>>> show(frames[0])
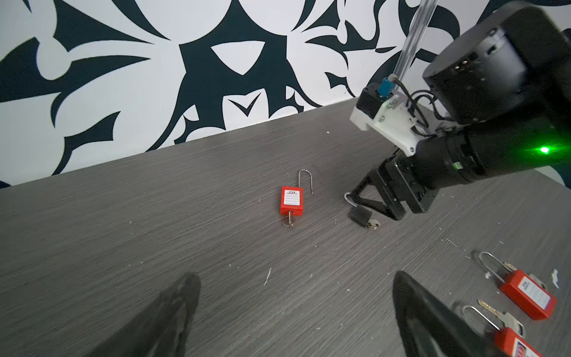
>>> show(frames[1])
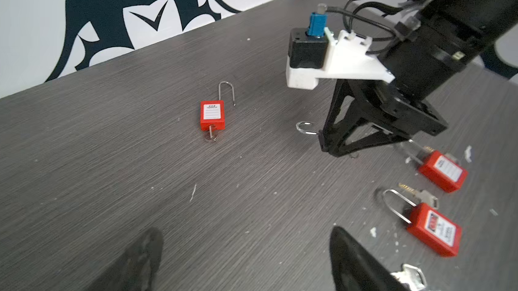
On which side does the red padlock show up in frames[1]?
right

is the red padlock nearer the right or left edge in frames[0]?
right

